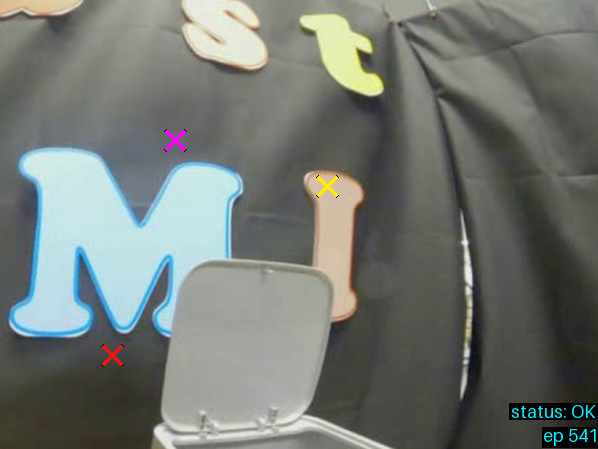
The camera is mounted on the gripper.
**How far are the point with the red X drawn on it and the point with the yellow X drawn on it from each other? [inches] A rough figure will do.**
Roughly 23 inches.

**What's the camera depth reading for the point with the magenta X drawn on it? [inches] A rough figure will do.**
About 31 inches from the camera.

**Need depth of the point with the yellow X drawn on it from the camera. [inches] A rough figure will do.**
The point with the yellow X drawn on it sits about 38 inches away.

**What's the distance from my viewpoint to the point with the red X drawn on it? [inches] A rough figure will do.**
I'd estimate 25 inches.

